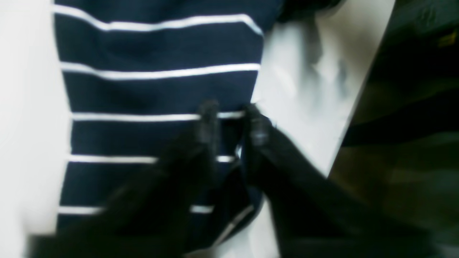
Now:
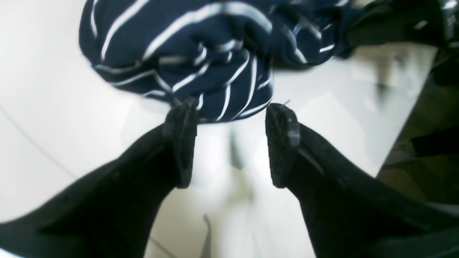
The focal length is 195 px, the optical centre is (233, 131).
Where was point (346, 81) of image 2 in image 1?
[284, 64]
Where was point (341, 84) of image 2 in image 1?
[277, 68]
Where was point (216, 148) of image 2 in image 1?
[36, 190]
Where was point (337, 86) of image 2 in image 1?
[271, 70]
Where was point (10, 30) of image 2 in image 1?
out of view
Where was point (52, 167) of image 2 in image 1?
out of view
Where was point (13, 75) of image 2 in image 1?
out of view
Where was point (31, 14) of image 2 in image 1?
out of view
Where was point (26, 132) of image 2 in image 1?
out of view
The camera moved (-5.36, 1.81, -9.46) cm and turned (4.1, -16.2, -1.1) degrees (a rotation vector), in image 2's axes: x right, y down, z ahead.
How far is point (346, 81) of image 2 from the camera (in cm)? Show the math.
In image 1: (284, 64)
Lens distortion: small
Without the rotation = (284, 64) rotated by (-4.1, 16.2, 1.1) degrees = (349, 74)
Parallax in y = 74 - 81 = -7 px, too small to triangulate
Depth: about 24.5 cm
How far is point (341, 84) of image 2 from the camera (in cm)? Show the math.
In image 1: (277, 68)
Lens distortion: small
Without the rotation = (277, 68) rotated by (-4.1, 16.2, 1.1) degrees = (340, 78)
Parallax in y = 78 - 84 = -6 px, too small to triangulate
Depth: about 24.4 cm
